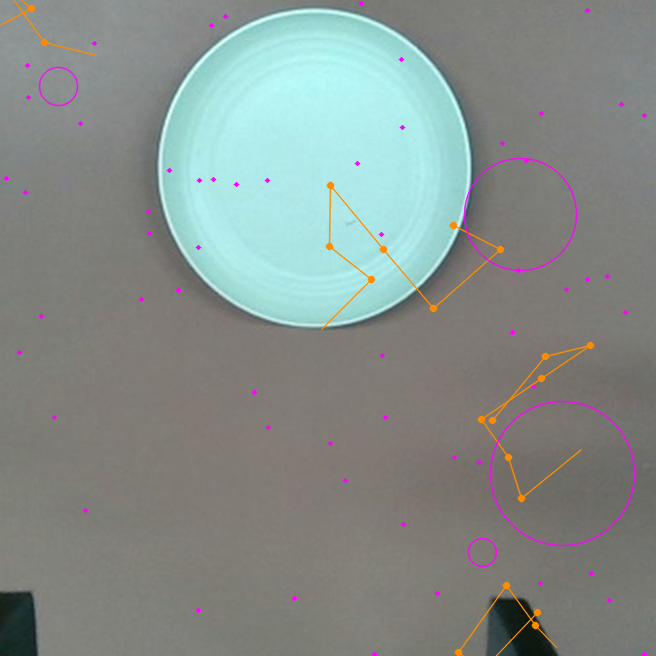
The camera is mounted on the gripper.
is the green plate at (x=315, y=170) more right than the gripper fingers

yep

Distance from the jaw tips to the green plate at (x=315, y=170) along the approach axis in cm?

42.4 cm

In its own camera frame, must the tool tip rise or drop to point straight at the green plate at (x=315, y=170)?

up

